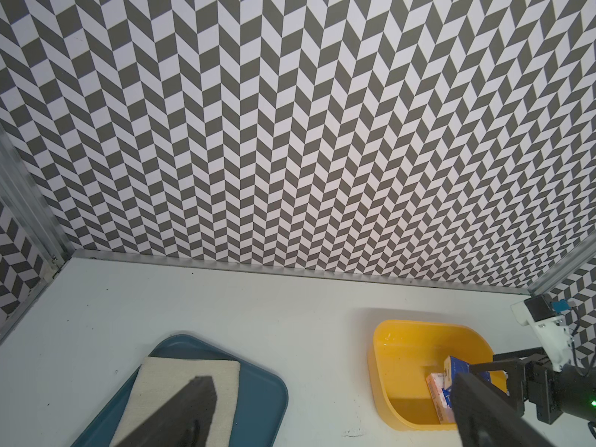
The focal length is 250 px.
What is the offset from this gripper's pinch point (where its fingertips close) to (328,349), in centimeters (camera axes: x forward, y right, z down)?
(37.1, 5.4, 17.2)

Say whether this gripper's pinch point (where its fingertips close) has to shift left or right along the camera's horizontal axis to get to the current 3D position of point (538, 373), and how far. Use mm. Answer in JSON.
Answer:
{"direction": "right", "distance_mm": 301}

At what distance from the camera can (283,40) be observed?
0.315 m

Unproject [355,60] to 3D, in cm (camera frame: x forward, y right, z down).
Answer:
(33.0, 7.7, -20.0)

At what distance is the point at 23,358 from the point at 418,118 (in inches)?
26.74

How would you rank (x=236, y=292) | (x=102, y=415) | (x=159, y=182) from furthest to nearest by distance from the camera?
1. (x=236, y=292)
2. (x=159, y=182)
3. (x=102, y=415)

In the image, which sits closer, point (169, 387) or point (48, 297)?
point (169, 387)

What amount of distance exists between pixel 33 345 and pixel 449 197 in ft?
2.433

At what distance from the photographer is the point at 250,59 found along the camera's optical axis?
0.327 metres

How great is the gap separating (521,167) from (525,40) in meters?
0.218

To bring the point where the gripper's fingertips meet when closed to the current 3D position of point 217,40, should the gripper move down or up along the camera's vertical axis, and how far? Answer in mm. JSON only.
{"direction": "up", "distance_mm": 260}

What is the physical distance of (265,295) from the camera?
20.33 inches

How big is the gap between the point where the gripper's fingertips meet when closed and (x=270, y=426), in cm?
35.9

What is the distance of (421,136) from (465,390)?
0.405 metres

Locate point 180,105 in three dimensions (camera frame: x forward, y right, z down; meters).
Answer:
(0.362, -0.160, -0.152)

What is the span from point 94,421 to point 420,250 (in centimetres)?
63.5

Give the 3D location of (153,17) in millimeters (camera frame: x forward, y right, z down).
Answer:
(302, -162, -218)

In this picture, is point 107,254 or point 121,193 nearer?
point 121,193

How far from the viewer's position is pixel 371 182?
0.454m

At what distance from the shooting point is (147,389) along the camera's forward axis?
364mm

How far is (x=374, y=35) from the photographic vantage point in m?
0.313

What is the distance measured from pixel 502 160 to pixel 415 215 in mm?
173

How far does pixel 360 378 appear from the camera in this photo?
1.428ft

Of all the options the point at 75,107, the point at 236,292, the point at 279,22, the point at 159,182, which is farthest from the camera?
the point at 236,292

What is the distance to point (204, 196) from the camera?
1.497 ft

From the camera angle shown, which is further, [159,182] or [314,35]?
[159,182]

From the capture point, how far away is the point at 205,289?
1.661ft
